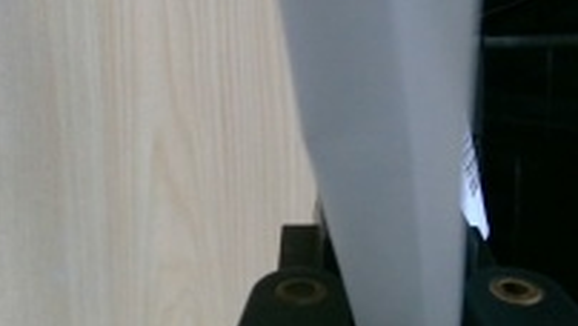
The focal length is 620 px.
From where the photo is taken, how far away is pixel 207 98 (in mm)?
314

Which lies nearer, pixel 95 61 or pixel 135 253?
pixel 95 61

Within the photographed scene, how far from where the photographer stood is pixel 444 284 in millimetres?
68

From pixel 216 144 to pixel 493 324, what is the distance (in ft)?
0.861

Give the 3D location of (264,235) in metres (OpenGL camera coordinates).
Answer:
(-0.014, -0.042, -0.363)

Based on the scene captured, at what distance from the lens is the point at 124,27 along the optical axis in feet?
0.870

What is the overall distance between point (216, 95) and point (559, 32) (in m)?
1.461

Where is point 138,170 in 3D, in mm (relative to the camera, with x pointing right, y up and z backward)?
(-65, -3, -276)

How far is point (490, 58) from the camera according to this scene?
1.629 m

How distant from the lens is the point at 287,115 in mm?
382

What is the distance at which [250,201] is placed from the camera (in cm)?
35.1

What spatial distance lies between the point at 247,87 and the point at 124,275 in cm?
12.6

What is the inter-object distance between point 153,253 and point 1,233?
7.7 centimetres

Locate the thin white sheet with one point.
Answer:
(387,98)

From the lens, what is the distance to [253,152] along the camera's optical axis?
1.151 feet

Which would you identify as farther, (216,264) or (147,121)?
(216,264)

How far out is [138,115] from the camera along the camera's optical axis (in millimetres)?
275
